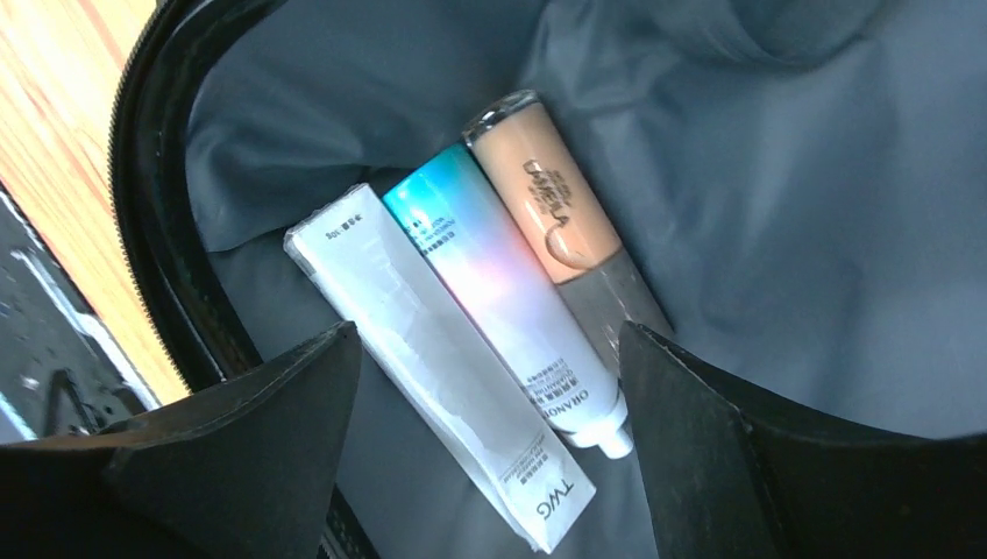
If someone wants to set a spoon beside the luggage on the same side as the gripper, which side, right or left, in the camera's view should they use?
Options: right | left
left
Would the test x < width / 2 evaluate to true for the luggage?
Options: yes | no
no
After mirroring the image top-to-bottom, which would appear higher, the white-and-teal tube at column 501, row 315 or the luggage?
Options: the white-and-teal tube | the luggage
the white-and-teal tube
